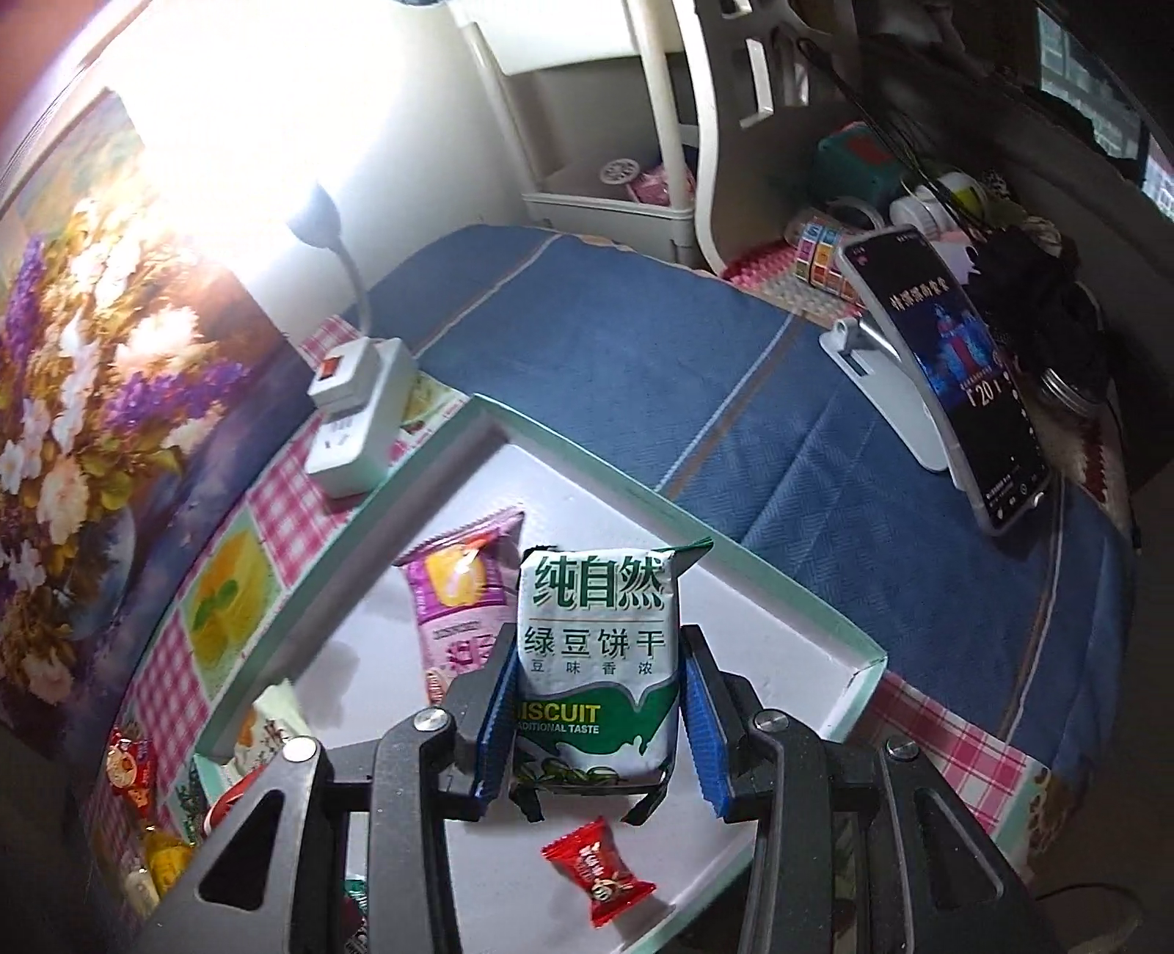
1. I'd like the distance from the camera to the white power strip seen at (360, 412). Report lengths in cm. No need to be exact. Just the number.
25
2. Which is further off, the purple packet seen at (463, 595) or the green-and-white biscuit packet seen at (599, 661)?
purple packet
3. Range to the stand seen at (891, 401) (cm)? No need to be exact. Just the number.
21
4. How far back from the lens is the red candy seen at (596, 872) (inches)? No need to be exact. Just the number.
5
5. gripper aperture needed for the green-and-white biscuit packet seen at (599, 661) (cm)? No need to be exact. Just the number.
4
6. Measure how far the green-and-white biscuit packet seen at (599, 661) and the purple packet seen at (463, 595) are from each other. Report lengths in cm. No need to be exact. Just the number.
8
